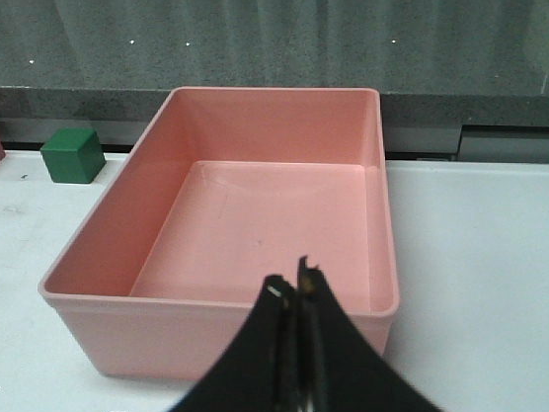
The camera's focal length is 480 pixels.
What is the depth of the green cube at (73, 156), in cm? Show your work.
Actual size: about 6.6 cm
Endpoints: (73, 128), (73, 182)
Size in the image = 182 - 128 = 54 px
Distance from the camera = focal length * actual size / size in the image = 480 * 6.6 / 54 = 58.7 cm
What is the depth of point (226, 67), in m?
0.637
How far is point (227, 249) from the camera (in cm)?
48.9
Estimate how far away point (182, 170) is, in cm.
57.9
